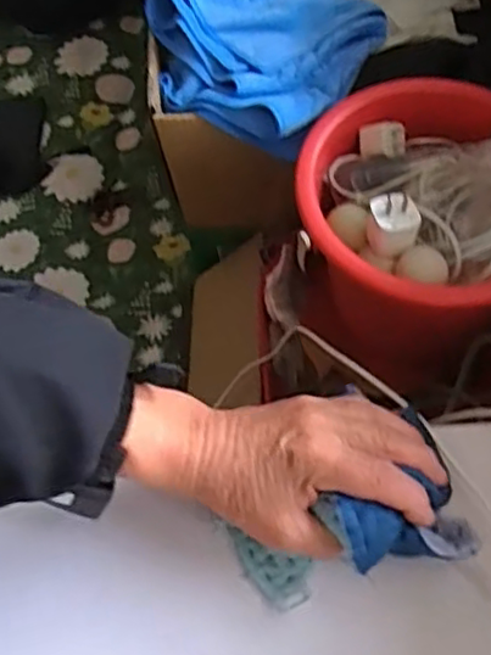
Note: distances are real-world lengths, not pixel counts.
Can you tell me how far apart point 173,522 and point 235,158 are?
1.129 ft

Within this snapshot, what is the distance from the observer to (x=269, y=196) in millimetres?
744

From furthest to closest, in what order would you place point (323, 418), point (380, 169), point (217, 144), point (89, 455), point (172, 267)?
point (172, 267)
point (217, 144)
point (380, 169)
point (323, 418)
point (89, 455)

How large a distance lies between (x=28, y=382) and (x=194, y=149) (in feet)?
1.196

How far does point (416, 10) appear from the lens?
0.696m

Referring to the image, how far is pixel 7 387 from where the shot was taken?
37.4cm

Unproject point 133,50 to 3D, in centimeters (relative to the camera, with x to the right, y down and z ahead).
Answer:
(-16.1, -40.1, 109.3)

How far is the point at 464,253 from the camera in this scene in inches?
21.65

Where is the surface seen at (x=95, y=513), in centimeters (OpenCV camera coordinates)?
(-8.6, 10.8, 47.2)

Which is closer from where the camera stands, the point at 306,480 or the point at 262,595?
the point at 306,480

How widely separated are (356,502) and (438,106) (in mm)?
351

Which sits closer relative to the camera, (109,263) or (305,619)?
(305,619)

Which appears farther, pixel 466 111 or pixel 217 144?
pixel 217 144

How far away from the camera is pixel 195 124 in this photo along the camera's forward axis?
65.7 cm

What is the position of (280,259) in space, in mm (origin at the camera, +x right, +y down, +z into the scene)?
(35, -66, 731)

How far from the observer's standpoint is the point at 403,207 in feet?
1.766

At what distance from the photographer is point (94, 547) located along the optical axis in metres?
0.487

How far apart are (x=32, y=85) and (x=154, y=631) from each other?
83.3 cm

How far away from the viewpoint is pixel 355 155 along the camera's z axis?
0.618 meters

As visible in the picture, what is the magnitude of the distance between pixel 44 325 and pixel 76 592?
178 millimetres

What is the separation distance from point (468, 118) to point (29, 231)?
583 mm

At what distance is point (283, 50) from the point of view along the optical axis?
2.156 feet

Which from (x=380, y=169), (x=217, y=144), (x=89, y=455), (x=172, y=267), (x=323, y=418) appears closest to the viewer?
(x=89, y=455)
